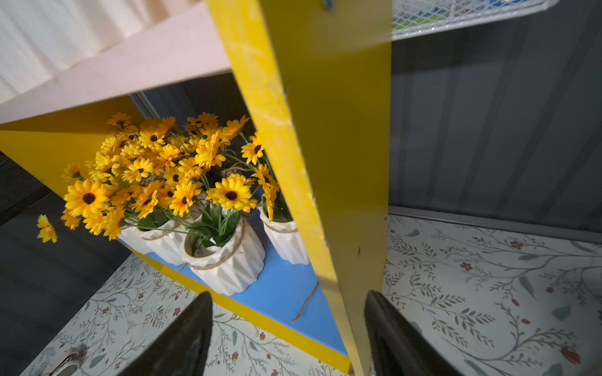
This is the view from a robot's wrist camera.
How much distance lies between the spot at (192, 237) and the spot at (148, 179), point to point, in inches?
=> Roughly 3.4 in
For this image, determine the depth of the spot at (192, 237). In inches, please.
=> Roughly 10.6 in
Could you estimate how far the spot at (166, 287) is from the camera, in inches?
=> Roughly 20.0 in
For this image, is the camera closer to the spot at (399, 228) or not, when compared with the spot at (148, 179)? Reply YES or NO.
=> NO
